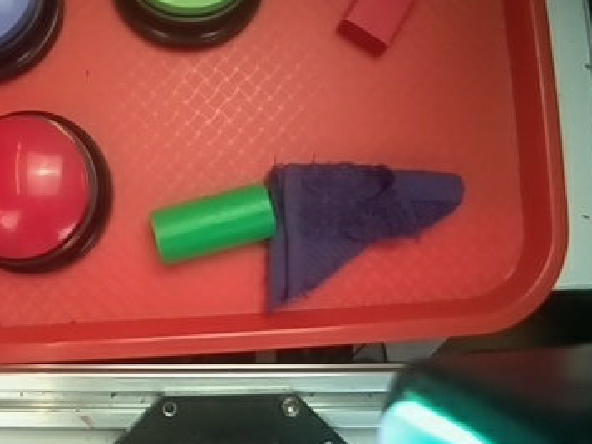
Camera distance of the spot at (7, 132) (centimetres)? Estimated at 25.0 centimetres.
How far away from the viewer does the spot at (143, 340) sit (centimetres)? I'd estimate 27.5 centimetres.
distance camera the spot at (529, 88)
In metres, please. I'd say 0.339 metres.
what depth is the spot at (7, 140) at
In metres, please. Somewhere near 0.249 metres.
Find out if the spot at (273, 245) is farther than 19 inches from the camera No
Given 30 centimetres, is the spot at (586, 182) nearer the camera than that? No
